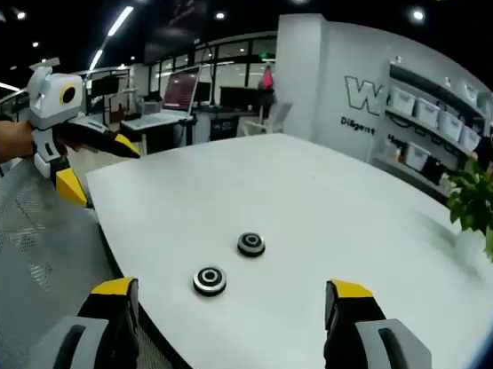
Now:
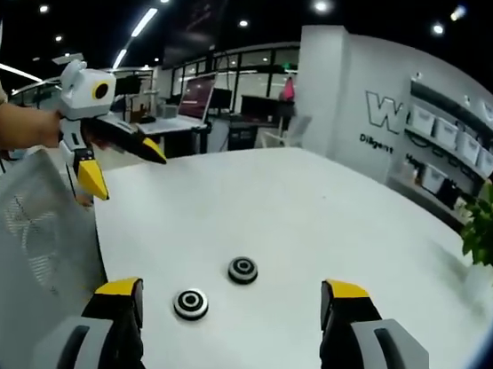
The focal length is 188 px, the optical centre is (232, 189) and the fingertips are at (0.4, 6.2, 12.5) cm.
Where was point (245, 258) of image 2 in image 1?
[252, 233]
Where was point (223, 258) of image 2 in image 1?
[230, 236]
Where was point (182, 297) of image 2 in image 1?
[201, 274]
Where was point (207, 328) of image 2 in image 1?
[227, 303]
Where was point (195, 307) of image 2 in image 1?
[214, 282]
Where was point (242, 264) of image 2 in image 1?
[251, 238]
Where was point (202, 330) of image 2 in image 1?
[223, 305]
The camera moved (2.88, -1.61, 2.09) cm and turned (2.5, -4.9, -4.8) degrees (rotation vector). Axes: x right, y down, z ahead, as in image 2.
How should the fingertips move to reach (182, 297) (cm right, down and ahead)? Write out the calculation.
Match in image 1: (201, 274)
Lens distortion: too large to triangulate
Estimated depth ≈ 19.2 cm
Right of the camera ≈ -5.9 cm
Down from the camera ≈ 12.9 cm
Offset = (right, down, depth) − fingertips = (-5.9, 12.9, 19.2) − (0.4, 6.2, 12.5) = (-6.3, 6.7, 6.7) cm
Is that point where the fingertips would close? no
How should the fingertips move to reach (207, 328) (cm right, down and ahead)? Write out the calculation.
Match in image 1: (227, 303)
Lens distortion: too large to triangulate
Estimated depth ≈ 17.5 cm
Right of the camera ≈ -2.9 cm
Down from the camera ≈ 16.4 cm
Offset = (right, down, depth) − fingertips = (-2.9, 16.4, 17.5) − (0.4, 6.2, 12.5) = (-3.3, 10.2, 5.0) cm
Is that point where the fingertips would close? no
